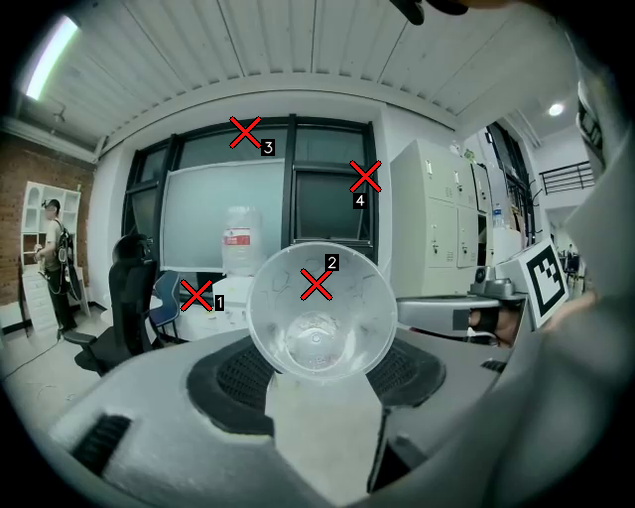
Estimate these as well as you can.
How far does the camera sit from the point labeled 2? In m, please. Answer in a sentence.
I'd say 0.09 m.

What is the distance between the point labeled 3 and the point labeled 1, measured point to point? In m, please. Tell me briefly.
Looks like 2.11 m.

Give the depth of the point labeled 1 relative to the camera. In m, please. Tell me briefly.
Depth: 1.53 m.

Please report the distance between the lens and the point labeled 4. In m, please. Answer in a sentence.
The point labeled 4 sits about 1.47 m away.

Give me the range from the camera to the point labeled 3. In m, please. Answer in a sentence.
It's 1.45 m away.

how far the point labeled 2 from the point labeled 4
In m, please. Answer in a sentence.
They're about 1.69 m apart.

